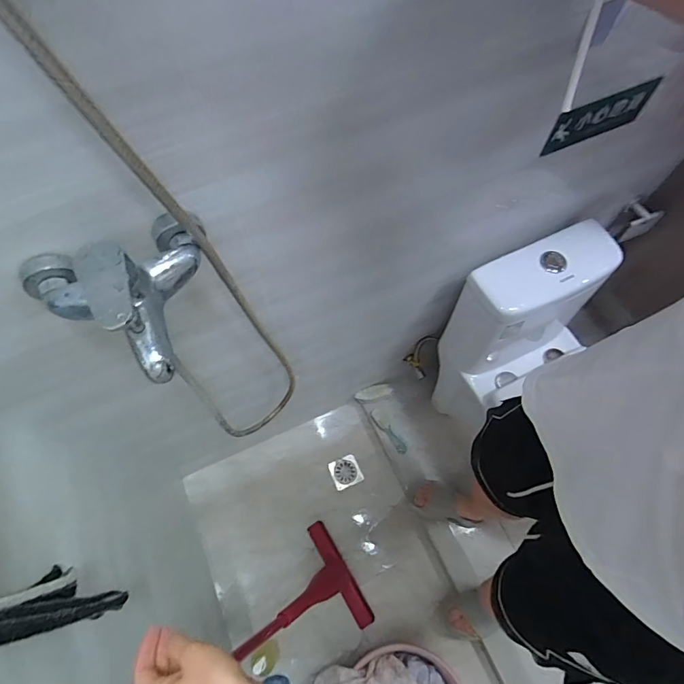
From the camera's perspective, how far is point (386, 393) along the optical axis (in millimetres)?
1488

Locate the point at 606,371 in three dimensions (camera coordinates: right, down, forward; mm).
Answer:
(232, 26, 368)

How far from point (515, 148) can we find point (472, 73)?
20.2cm

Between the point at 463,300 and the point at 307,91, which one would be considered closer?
the point at 307,91

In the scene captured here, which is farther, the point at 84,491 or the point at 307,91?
the point at 84,491

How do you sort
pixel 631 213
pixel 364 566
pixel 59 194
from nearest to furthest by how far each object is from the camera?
pixel 59 194
pixel 631 213
pixel 364 566

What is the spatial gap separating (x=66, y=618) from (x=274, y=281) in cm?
54.0

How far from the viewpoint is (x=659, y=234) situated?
1.195m

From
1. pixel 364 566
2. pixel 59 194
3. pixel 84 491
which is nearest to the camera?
pixel 59 194

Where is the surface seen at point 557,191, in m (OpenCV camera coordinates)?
(0.477, -0.333, 0.926)

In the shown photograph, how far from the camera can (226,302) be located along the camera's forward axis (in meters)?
0.691

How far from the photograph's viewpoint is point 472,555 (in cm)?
133.2

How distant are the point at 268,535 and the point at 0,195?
4.079 feet

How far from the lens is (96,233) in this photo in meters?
0.475

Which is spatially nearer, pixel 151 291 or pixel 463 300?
pixel 151 291

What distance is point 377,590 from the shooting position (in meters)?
1.299

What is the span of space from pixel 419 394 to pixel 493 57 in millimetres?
1235

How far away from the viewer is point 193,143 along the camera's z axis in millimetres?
429

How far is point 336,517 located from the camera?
4.619 ft

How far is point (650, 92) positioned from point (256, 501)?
1430mm

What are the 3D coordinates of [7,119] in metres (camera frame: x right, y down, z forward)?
(-0.277, -0.185, 0.347)

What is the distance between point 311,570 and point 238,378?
0.759 metres

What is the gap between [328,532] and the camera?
1.377 metres
